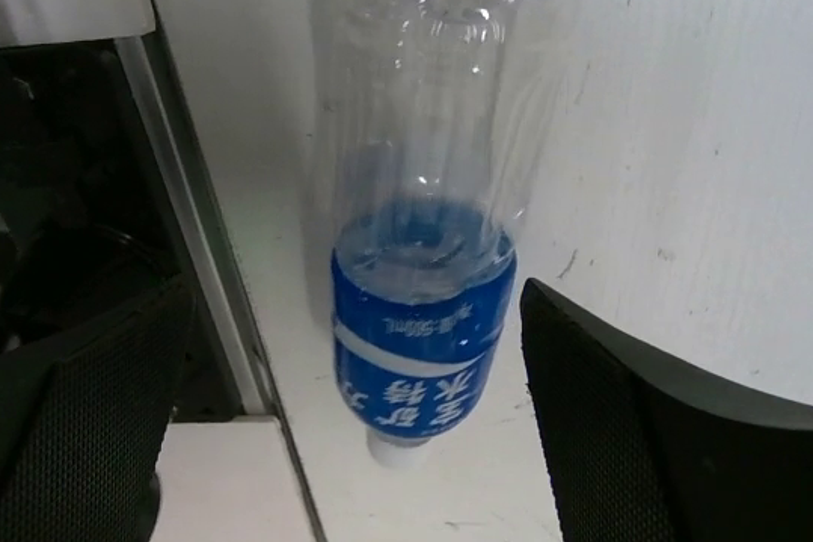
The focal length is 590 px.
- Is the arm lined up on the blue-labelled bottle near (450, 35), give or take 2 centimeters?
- no
